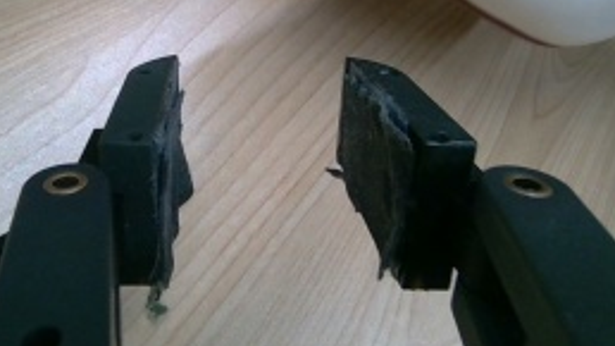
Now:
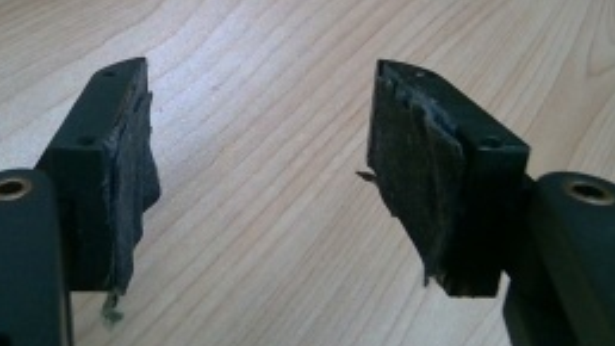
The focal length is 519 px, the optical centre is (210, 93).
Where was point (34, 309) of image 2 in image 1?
on the gripper
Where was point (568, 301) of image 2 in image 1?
on the gripper
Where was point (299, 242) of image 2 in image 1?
[231, 343]
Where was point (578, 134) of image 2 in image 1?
hidden
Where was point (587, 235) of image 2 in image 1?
on the gripper
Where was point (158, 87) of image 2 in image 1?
hidden
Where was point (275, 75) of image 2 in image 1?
[206, 149]
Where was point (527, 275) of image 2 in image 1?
on the gripper
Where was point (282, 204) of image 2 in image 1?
[213, 300]
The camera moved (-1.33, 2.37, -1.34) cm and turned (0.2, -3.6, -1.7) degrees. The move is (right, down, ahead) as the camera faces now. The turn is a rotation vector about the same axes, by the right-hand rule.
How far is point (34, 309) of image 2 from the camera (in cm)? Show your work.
Match in image 1: it moves with the camera, so can't triangulate
Depth by eye ≈ 5.2 cm
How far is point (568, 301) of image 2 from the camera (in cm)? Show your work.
Match in image 1: it moves with the camera, so can't triangulate
Depth by eye ≈ 5.8 cm
